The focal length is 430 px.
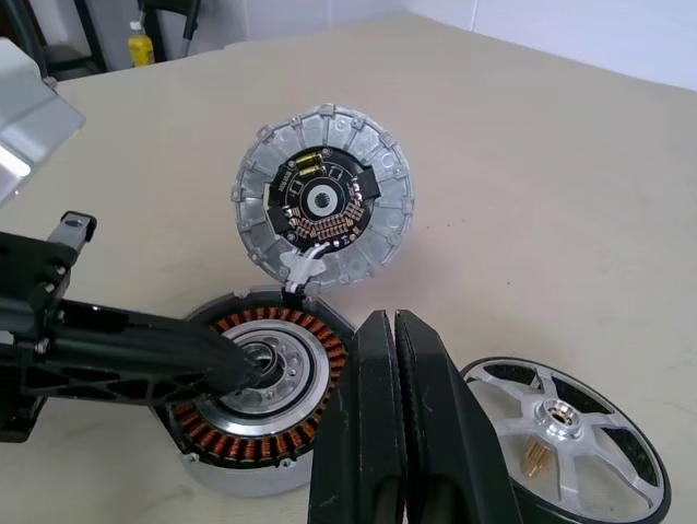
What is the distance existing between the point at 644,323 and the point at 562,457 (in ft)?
0.41

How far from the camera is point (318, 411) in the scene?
17.5 centimetres

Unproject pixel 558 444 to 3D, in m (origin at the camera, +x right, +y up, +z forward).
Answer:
(0.078, -0.067, 0.156)

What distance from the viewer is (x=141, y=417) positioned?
0.620 ft

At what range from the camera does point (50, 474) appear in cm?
16.9

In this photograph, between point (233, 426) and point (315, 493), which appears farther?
point (233, 426)

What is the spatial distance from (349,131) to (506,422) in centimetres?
14.5

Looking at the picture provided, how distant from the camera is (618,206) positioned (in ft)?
1.06

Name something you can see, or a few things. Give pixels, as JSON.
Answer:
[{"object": "yellow bottle", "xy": [140, 48]}]

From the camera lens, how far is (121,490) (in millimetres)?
165

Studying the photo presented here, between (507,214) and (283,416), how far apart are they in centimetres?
22.3

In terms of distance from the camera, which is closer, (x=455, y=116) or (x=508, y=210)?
(x=508, y=210)

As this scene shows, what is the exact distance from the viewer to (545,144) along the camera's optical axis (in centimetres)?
40.1

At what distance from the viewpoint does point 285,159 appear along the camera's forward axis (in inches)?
8.35

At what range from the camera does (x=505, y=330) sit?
231 mm

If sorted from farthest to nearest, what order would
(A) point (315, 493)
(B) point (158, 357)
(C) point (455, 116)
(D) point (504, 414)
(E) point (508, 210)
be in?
(C) point (455, 116) > (E) point (508, 210) > (D) point (504, 414) > (B) point (158, 357) > (A) point (315, 493)

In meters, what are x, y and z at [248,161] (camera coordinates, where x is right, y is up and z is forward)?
(-0.051, 0.051, 0.213)

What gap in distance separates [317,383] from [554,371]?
110 millimetres
